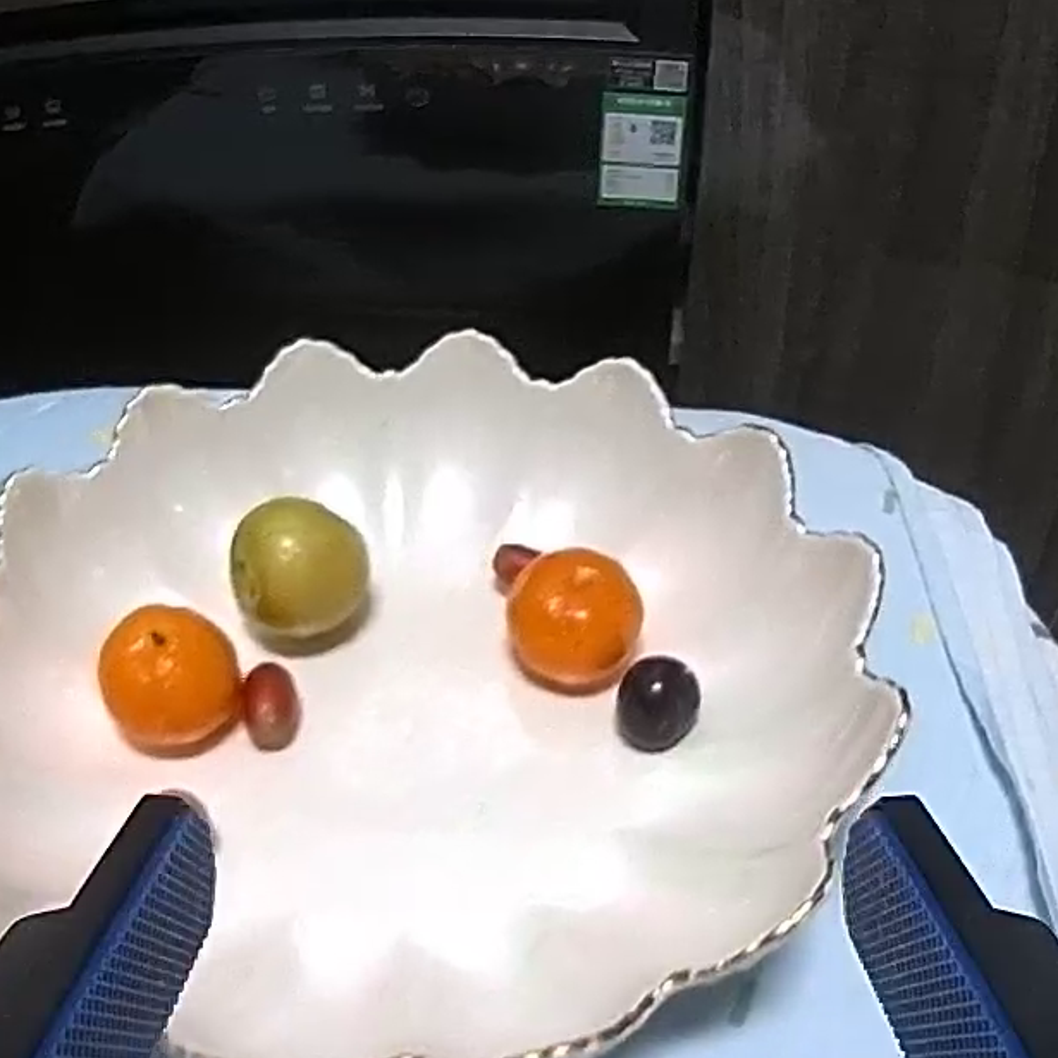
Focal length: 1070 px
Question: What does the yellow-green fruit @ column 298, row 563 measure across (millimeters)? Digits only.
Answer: 45

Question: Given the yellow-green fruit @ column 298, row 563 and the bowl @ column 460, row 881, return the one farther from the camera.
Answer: yellow-green fruit

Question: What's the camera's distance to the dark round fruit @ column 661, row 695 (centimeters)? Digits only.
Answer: 31.6

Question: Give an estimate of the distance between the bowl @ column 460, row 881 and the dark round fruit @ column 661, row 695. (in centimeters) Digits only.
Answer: 8.2

